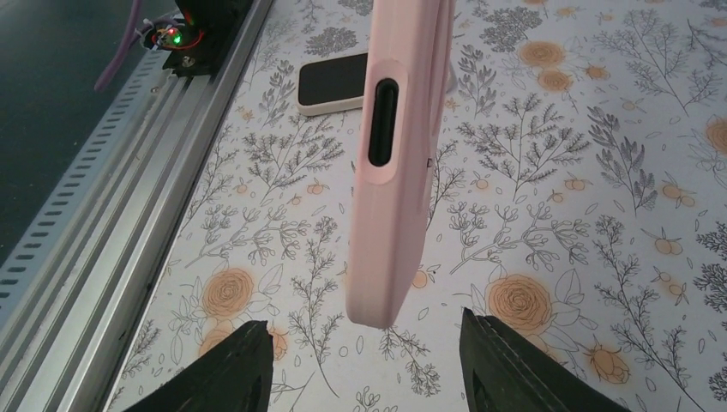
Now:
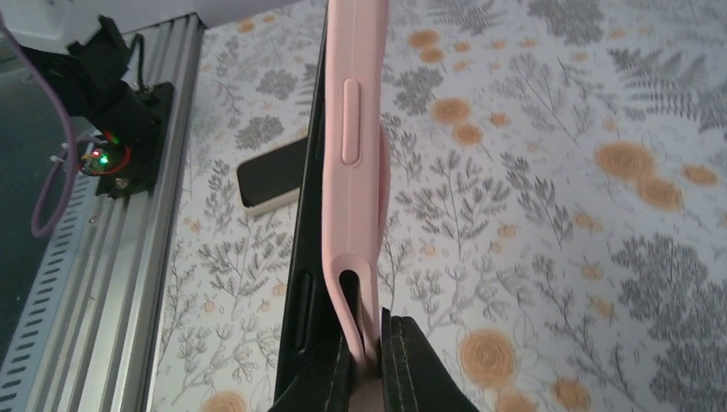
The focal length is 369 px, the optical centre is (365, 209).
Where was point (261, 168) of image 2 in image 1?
[325, 73]
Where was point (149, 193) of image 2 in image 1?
[211, 78]
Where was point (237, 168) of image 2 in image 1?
[301, 69]
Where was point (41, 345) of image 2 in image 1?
[85, 187]
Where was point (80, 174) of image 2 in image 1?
[152, 49]
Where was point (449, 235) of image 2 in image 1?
[508, 175]
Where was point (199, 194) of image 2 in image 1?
[258, 87]
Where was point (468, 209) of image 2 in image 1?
[536, 154]
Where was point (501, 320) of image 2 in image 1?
[545, 270]
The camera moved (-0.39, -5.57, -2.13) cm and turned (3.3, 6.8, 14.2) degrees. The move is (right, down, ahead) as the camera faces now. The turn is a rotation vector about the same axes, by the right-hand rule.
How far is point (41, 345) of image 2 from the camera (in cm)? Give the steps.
In image 1: (85, 187)
Lens distortion: small
With the camera's turn undone = (85, 187) rotated by (-3.3, -6.8, -14.2) degrees = (14, 290)
Parallax in y = 290 - 345 = -55 px
Pixels from centre = 290 - 209 = 81 px
Depth = (focal length · move down - pixels from centre · move ahead) / parallax = (369 · (-5.57) - 81 · (-2.13)) / (-55) = (-2055.33 - (-172.53)) / (-55) = -1882.8 / (-55) = 34.2 cm
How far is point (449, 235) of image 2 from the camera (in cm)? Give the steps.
In image 1: (508, 175)
Lens distortion: small
With the camera's turn undone = (508, 175) rotated by (-3.3, -6.8, -14.2) degrees = (450, 170)
Parallax in y = 170 - 235 = -65 px
Pixels from centre = 170 - 209 = -39 px
Depth = (focal length · move down - pixels from centre · move ahead) / parallax = (369 · (-5.57) - (-39) · (-2.13)) / (-65) = (-2055.33 - 83.07) / (-65) = -2138.4 / (-65) = 32.9 cm
